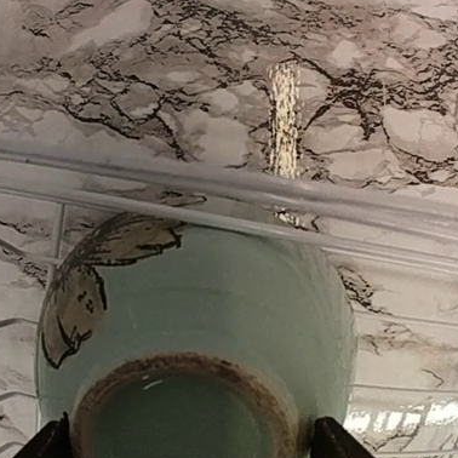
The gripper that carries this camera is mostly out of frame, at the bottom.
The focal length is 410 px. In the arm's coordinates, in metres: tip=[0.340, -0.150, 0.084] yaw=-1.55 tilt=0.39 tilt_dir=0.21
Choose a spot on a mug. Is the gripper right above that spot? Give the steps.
Mug: at (196, 348)
Spot straight below the gripper: (191, 442)
Offset right in the picture ≈ 0.002 m
Offset up in the picture ≈ 0.029 m
Picture right, in the arm's axes = (cos(yaw), sin(yaw)) = (cos(-1.55), sin(-1.55)) = (0.021, -1.000)
Picture up, in the arm's axes = (-sin(yaw), cos(yaw)) = (1.000, 0.021)
Move = offset right × picture right + offset up × picture up = 0.002 × (0.021, -1.000) + 0.029 × (1.000, 0.021) = (0.029, -0.001) m
New position = tip + move = (0.340, -0.150) + (0.029, -0.001) = (0.369, -0.151) m
Distance to move = √(0.029² + (-0.001)²) = 0.029 m
Lined up (within 0.02 m)? 0.029 ≥ 0.02, so no
